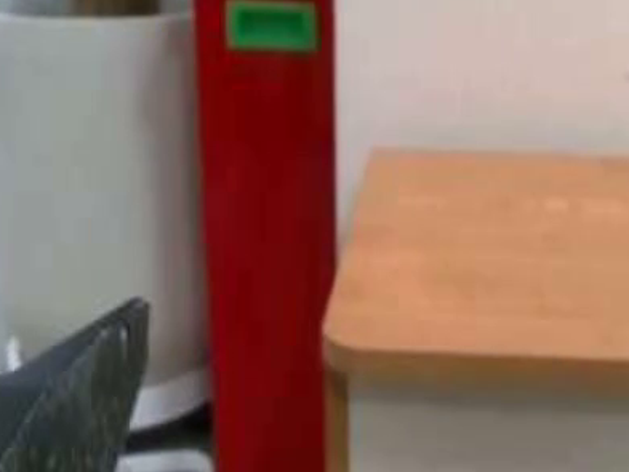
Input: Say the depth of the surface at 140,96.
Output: 1006 mm
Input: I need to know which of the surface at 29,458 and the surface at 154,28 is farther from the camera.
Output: The surface at 154,28
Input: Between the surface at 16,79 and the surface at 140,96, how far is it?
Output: 145 mm
